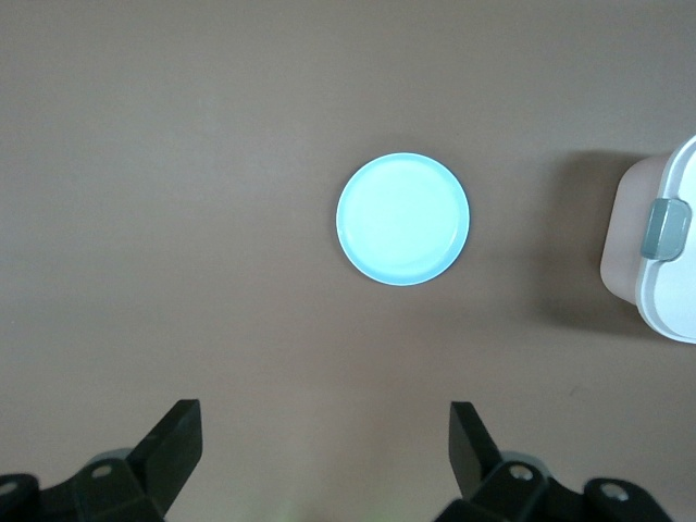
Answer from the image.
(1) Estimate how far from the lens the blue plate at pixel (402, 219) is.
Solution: 23.8 in.
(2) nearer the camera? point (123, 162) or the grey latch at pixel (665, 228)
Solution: The grey latch at pixel (665, 228).
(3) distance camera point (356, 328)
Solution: 25.2 in.
